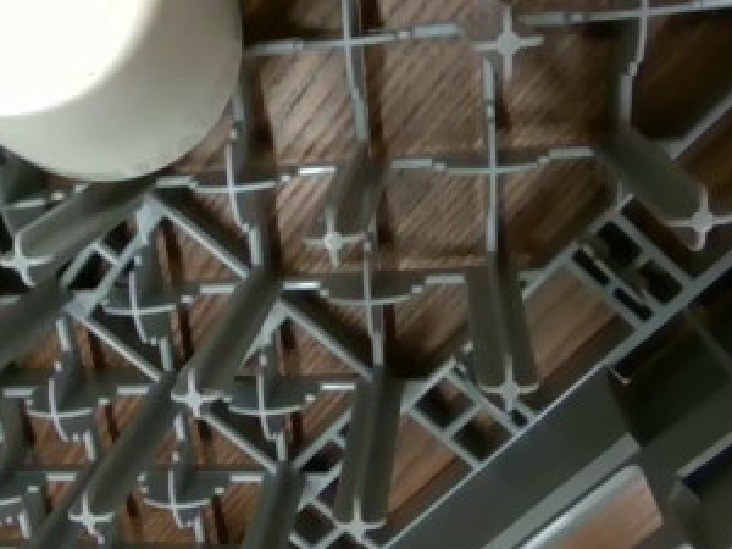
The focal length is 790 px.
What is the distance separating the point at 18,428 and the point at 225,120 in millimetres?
151

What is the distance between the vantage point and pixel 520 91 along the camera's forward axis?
0.247 metres

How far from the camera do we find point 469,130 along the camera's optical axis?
25.3cm

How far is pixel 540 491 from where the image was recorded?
0.778 ft

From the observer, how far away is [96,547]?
0.298 meters

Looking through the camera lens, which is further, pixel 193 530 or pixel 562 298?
pixel 193 530

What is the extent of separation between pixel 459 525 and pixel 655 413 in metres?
0.073

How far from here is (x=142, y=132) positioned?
0.171 m

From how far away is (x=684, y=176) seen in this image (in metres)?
0.177

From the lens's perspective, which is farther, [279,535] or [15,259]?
[279,535]

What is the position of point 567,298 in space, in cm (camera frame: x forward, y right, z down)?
(26.7, 6.5, 0.8)

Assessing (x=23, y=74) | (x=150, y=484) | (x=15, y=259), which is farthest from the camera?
(x=150, y=484)

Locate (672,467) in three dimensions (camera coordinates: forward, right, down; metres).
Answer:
(0.200, 0.075, 0.048)

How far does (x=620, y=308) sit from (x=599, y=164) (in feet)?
0.146

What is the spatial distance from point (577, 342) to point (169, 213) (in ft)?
0.463

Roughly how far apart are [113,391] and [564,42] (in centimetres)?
18.6

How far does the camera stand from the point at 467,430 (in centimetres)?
27.4

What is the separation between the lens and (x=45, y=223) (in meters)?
0.189

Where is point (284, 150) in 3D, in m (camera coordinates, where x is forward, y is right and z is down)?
(0.258, -0.027, -0.040)

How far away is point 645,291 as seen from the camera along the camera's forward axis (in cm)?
24.9

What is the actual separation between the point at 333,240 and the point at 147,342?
0.405ft

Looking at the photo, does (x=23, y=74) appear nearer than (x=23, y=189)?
Yes

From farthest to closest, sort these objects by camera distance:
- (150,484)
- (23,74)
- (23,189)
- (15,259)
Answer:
(150,484), (23,189), (15,259), (23,74)
